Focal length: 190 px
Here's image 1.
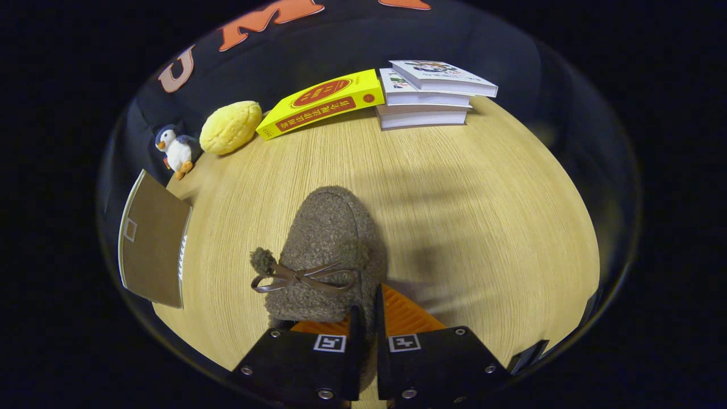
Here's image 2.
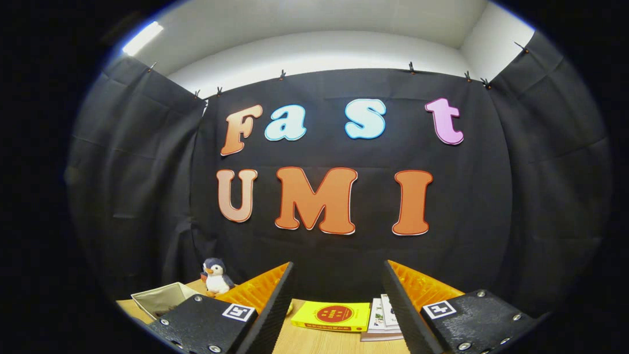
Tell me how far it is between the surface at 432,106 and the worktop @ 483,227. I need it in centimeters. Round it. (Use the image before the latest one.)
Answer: 24 cm.
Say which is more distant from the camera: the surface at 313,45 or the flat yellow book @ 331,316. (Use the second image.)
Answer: The surface at 313,45.
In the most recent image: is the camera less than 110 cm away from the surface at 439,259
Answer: Yes.
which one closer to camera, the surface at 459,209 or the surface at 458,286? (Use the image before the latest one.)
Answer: The surface at 458,286.
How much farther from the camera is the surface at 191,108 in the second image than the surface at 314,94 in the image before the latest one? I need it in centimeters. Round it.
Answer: 90 cm.
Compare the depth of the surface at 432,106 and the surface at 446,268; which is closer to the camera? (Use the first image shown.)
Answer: The surface at 446,268.
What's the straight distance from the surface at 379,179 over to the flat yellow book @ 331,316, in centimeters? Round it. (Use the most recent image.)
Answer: 64 cm.
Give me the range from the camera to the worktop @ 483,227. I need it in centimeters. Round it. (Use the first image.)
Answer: 18 cm.
